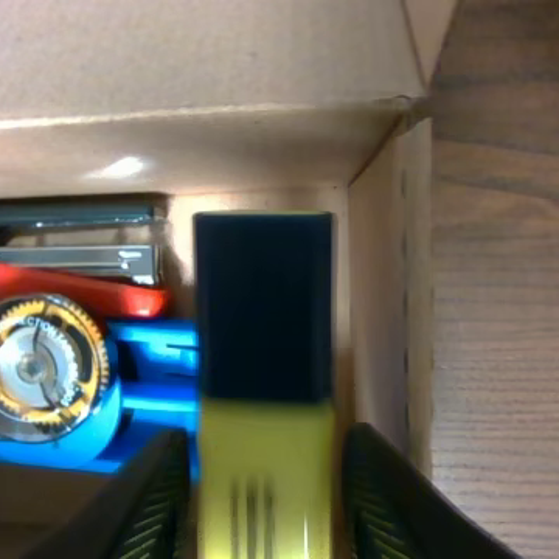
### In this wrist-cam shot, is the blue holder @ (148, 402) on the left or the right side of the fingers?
Left

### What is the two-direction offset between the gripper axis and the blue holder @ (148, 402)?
3.8cm left / 3.6cm down

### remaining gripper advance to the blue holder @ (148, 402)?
6.2cm

